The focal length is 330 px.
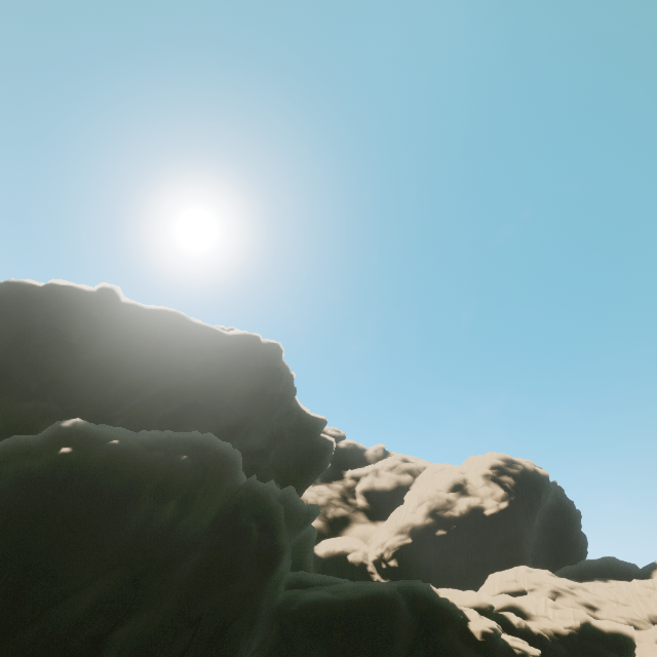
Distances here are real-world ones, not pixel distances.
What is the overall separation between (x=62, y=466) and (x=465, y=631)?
21422mm

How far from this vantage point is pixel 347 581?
826 inches

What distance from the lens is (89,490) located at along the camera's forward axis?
11.8 m

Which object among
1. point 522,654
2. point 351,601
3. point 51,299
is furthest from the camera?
point 51,299

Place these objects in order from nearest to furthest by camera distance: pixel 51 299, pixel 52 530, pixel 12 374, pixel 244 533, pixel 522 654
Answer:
pixel 52 530, pixel 244 533, pixel 522 654, pixel 12 374, pixel 51 299

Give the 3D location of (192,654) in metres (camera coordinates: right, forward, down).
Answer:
(-4.78, 11.55, 11.46)

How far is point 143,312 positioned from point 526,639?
136 feet

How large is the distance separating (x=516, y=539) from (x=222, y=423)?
63.3 metres

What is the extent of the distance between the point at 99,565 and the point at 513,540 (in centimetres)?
7501

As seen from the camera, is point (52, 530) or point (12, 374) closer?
point (52, 530)

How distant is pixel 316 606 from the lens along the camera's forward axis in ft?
52.3

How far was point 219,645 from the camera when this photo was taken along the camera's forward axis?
39.0 feet

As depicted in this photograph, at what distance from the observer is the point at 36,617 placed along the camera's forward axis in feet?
34.3

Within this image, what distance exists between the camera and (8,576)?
1005cm

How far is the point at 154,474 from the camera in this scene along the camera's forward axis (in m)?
13.3

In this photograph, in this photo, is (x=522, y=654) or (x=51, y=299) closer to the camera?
(x=522, y=654)

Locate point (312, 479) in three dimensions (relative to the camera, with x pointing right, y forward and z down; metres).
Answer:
(-2.49, 51.47, 23.72)

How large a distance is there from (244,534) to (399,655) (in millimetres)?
10191

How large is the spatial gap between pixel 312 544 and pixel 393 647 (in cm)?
1583

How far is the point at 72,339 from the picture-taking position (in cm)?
3238

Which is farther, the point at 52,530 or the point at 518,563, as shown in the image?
the point at 518,563

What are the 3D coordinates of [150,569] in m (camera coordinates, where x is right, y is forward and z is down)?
(-7.37, 13.60, 9.97)

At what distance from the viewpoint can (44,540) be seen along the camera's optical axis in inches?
419
